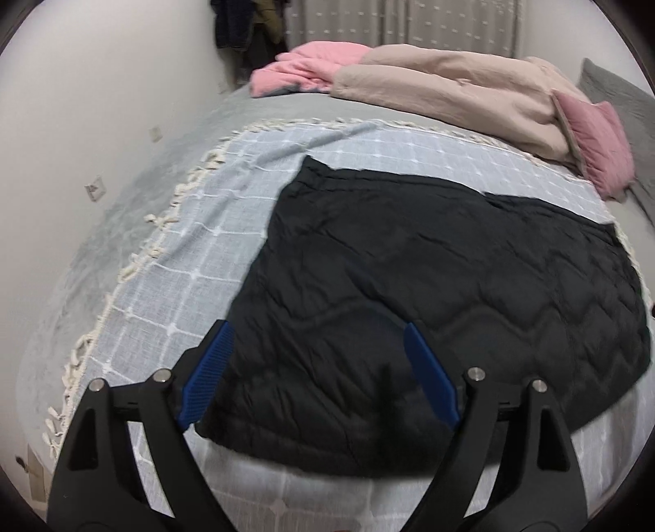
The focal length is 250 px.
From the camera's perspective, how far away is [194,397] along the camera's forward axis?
0.067 m

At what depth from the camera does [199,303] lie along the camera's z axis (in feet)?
0.818

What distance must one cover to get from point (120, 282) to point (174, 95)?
1344 millimetres

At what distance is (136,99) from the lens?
0.763 meters

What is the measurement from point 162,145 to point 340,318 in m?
1.368

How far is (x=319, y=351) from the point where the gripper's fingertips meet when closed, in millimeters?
49

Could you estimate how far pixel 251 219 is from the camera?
324mm

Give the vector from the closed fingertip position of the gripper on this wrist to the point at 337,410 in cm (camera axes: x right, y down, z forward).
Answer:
(1.2, 6.1, 1.0)

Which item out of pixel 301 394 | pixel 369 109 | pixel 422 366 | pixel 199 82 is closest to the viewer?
pixel 422 366

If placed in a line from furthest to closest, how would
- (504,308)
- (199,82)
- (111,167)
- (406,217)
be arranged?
(199,82) → (111,167) → (406,217) → (504,308)

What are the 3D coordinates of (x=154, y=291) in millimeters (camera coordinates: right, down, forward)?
(-199, 37, 258)

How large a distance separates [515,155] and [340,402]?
0.715m

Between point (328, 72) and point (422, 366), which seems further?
point (328, 72)

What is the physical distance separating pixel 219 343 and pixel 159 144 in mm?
1372

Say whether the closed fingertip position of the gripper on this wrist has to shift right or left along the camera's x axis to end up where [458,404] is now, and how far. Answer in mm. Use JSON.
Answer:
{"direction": "right", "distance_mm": 44}

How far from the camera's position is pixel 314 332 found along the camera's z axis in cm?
18.1

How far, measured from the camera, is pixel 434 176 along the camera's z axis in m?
0.383

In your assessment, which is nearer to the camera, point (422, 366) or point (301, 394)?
point (422, 366)

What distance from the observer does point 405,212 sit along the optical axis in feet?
0.877

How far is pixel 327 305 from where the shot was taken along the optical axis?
19.5 cm

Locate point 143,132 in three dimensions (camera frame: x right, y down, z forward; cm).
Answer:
(-85.3, -62.3, 88.0)

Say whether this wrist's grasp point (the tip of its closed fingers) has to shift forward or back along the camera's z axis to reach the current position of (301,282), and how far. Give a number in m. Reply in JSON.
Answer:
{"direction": "forward", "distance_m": 0.078}

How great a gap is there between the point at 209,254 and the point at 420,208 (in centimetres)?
26.0

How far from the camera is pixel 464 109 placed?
51.4 cm

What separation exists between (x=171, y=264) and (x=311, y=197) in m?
0.195

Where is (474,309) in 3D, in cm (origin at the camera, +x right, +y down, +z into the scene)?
(13.7, 4.3, 18.8)

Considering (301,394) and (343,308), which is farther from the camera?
(343,308)
